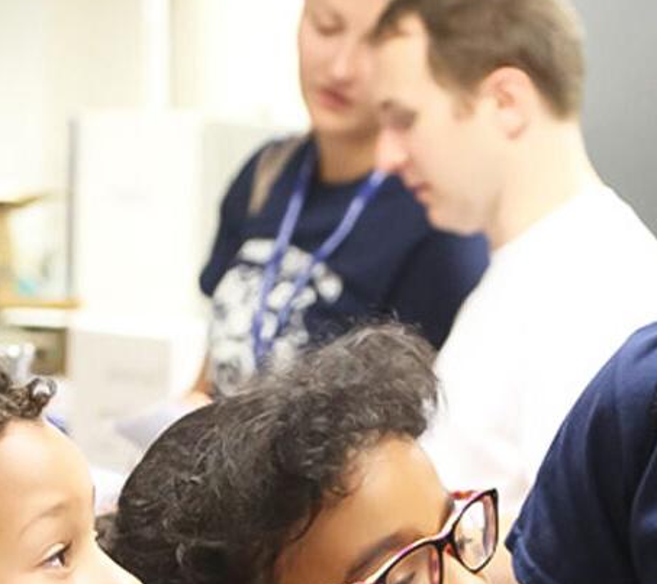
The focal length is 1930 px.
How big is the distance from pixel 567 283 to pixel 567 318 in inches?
1.8

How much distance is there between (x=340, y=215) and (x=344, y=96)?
0.16 m

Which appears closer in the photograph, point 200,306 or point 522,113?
point 522,113

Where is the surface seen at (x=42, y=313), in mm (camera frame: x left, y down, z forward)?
(741, 56, 4999)

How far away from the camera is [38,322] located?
4685mm

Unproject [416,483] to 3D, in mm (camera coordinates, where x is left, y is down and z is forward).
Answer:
(-61, 133, 1332)

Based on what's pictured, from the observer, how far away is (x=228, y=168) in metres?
5.35

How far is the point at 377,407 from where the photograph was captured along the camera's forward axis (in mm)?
1367

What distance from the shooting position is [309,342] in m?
2.53

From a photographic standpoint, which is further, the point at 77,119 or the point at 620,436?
the point at 77,119

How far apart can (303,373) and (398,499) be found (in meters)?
0.14

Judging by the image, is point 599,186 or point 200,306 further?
point 200,306

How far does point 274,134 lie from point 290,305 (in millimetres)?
2608

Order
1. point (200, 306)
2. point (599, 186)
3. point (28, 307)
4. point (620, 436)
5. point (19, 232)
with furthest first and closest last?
1. point (19, 232)
2. point (200, 306)
3. point (28, 307)
4. point (599, 186)
5. point (620, 436)

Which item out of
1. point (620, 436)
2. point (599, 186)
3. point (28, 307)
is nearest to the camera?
point (620, 436)

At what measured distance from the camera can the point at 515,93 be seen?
2.13 m

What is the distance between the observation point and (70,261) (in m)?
5.35

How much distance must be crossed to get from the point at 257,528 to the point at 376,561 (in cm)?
8

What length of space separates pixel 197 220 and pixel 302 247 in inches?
102

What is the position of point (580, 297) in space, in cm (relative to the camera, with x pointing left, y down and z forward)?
(-25, 1, 189)

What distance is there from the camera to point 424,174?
223 centimetres

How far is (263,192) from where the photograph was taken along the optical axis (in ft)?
9.09

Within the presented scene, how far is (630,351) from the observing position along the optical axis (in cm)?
138
